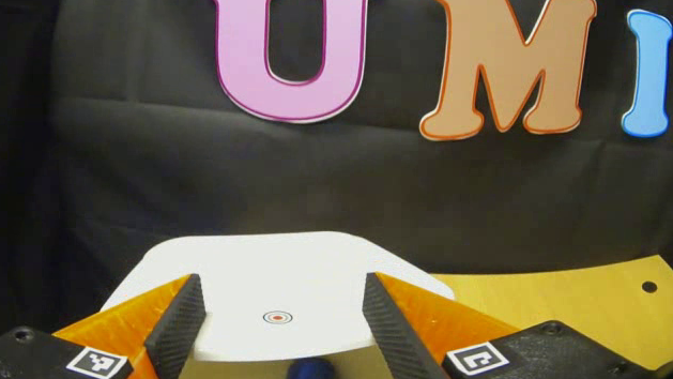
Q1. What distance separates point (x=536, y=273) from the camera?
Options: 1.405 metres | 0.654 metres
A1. 0.654 metres

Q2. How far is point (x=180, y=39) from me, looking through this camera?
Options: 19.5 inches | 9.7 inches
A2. 19.5 inches

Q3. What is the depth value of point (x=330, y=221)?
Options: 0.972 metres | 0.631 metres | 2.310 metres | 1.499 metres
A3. 0.631 metres

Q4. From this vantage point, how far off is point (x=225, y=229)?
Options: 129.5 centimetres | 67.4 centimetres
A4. 67.4 centimetres

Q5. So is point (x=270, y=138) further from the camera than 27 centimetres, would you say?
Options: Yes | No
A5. Yes

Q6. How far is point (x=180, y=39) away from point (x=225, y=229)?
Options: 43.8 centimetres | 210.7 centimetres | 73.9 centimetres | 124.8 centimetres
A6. 43.8 centimetres

